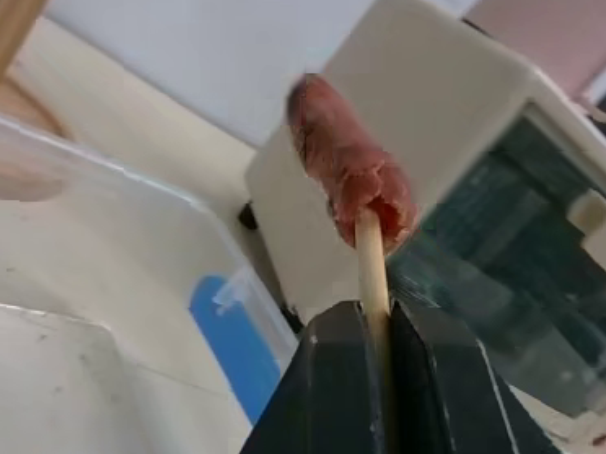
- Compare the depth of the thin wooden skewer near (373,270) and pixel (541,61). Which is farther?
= pixel (541,61)
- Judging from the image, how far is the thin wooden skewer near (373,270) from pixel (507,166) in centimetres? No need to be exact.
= 25
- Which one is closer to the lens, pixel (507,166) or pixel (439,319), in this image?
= pixel (439,319)
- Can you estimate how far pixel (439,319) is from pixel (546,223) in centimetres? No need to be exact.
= 30
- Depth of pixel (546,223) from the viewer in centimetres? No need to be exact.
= 35
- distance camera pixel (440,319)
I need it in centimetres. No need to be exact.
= 8
